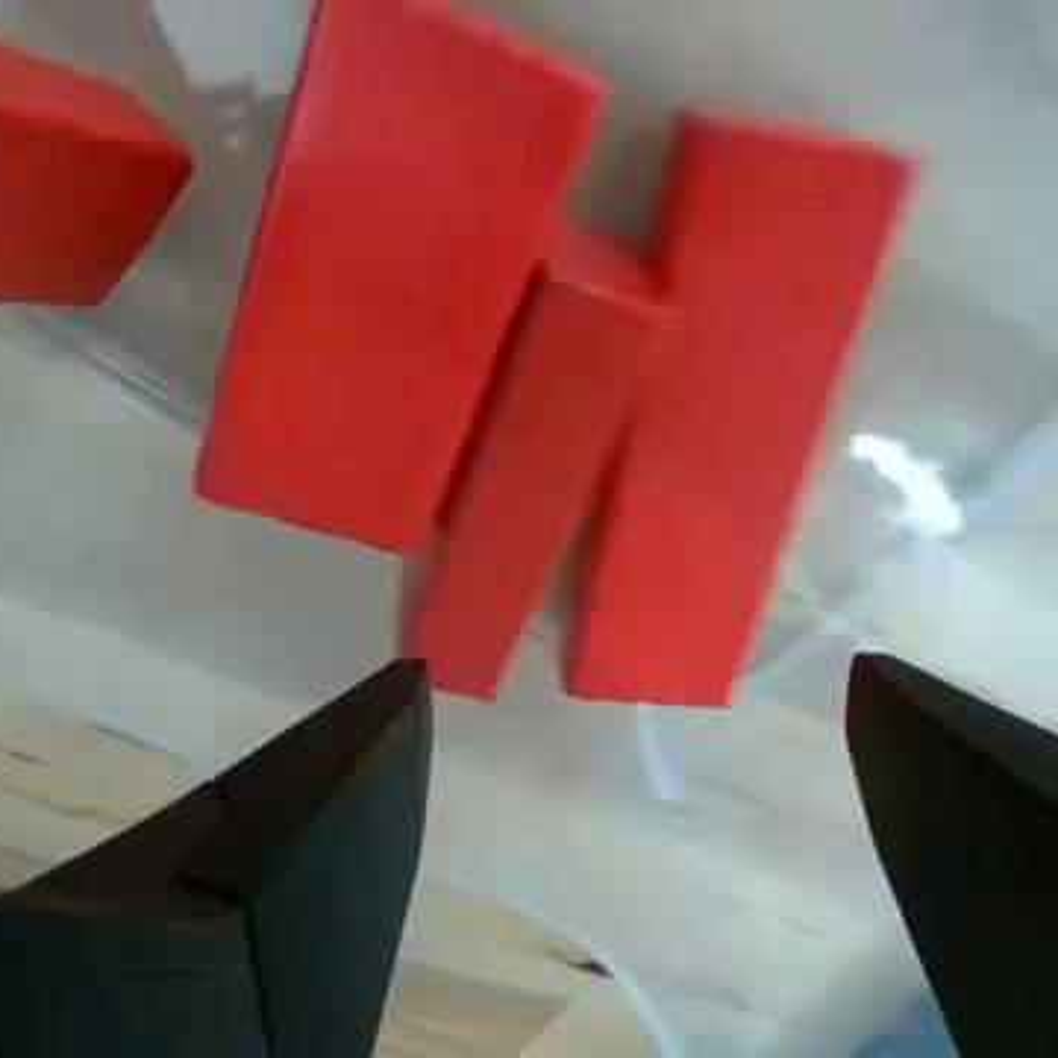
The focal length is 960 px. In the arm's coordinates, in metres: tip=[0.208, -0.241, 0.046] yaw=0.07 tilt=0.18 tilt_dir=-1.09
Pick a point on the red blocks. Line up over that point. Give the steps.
Red blocks: pixel (530, 442)
Spot straight below the gripper: (619, 549)
Gap right in the image ≈ -0.013 m
Gap up in the image ≈ 0.021 m
Image right, in the arm's axes = (cos(yaw), sin(yaw)) = (cos(0.07), sin(0.07)) = (0.998, 0.070)
Image up, in the arm's axes = (-sin(yaw), cos(yaw)) = (-0.070, 0.998)
Move = gap right · image right + gap up · image up = -0.013 · (0.998, 0.070) + 0.021 · (-0.070, 0.998) = (-0.014, 0.020) m
New position = tip + move = (0.208, -0.241) + (-0.014, 0.020) = (0.194, -0.221) m
Length of the move = √((-0.014)² + 0.020²) = 0.024 m
Already lined up (within 0.02 m)? 0.024 ≥ 0.02, so no
